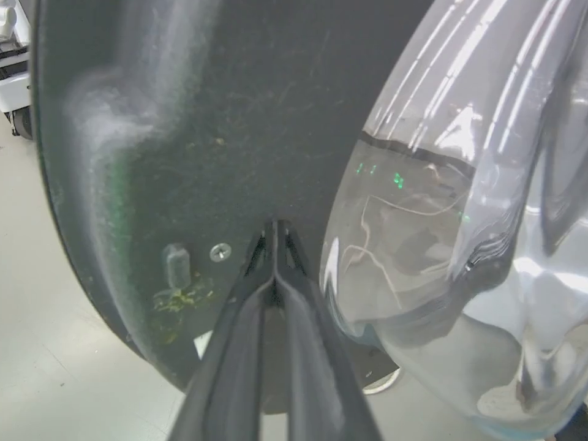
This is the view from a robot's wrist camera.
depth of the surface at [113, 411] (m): 0.543
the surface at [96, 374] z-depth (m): 0.584
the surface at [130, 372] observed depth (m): 0.596
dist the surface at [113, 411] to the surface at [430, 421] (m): 0.567
